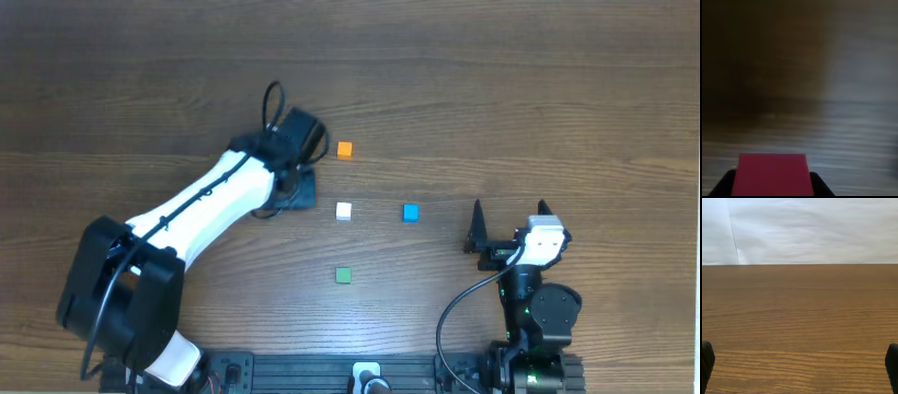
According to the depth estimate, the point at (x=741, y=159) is 9 centimeters from the camera.
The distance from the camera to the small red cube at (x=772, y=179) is 8 centimeters.
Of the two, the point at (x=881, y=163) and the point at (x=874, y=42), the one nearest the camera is the point at (x=874, y=42).
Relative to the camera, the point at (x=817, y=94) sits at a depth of 13 centimeters.
